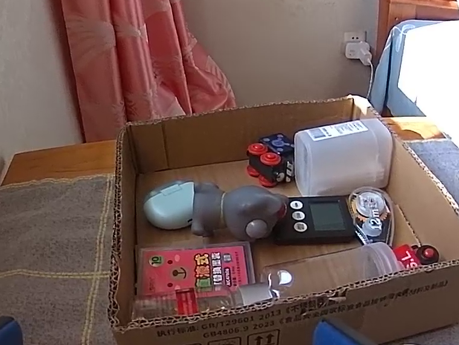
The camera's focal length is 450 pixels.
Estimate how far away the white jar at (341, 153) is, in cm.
40.6
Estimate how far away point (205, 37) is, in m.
1.421
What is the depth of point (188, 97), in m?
1.216
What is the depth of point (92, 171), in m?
0.518
